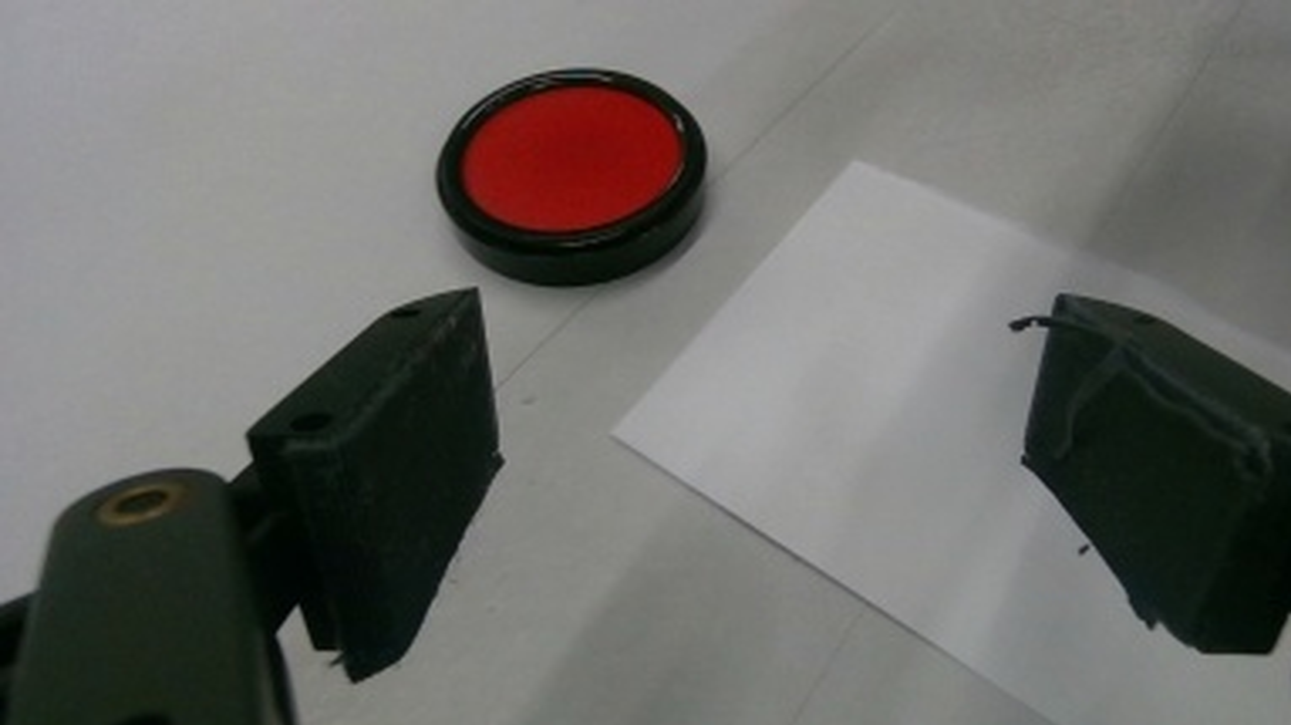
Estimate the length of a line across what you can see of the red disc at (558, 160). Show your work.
Physical size: about 5.6 cm
Edges: (461, 169), (680, 149)
Apparent size = sqrt((680 - 461)^2 + (169 - 149)^2) = 220 px
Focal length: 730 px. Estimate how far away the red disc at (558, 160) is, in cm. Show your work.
Depth = focal length * physical size / apparent size = 730 * 5.6 / 220 = 18.6 cm
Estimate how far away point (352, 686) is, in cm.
13.3
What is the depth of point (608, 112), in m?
0.196
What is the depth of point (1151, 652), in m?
0.134
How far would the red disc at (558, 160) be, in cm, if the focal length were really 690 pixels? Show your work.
Depth = focal length * physical size / apparent size = 690 * 5.6 / 220 = 17.6 cm
